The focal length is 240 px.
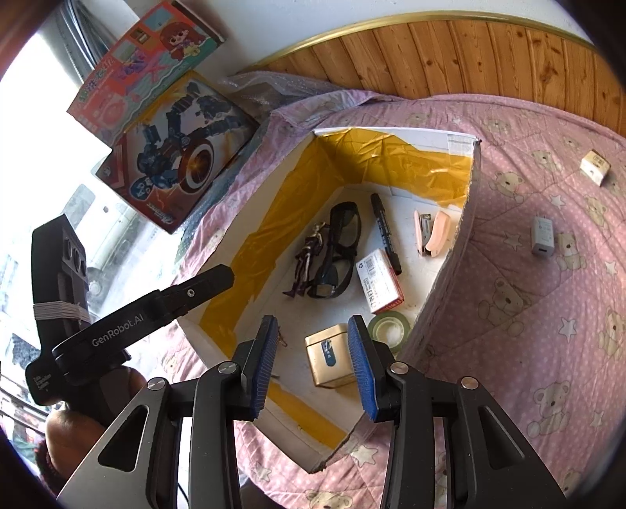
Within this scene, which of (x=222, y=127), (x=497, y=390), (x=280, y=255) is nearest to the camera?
(x=497, y=390)

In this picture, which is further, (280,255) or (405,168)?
(280,255)

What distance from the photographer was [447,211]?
0.922ft

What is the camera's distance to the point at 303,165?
32.0cm

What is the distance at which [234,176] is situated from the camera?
596 millimetres

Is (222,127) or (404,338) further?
(222,127)

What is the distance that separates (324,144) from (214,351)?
30.1 cm

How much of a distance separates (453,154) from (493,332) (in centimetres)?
19.2

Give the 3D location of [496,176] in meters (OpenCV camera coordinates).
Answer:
(0.282, -0.126, 0.268)

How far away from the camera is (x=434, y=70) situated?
0.377 m

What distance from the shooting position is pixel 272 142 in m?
0.608

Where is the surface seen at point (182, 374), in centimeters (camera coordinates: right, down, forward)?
(-21.8, 19.7, 33.8)

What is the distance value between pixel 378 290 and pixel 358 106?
0.530 meters

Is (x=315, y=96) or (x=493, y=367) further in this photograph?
(x=315, y=96)

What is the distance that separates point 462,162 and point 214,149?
0.654 meters

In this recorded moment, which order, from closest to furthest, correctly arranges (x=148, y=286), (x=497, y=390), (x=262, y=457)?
(x=497, y=390) < (x=262, y=457) < (x=148, y=286)

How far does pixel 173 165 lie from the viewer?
0.576 meters

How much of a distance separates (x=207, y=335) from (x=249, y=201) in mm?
167

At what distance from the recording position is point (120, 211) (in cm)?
352.0

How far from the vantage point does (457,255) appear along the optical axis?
162 millimetres

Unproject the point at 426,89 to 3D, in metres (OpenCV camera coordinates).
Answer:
(0.289, -0.420, 0.436)

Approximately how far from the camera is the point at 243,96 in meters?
0.604
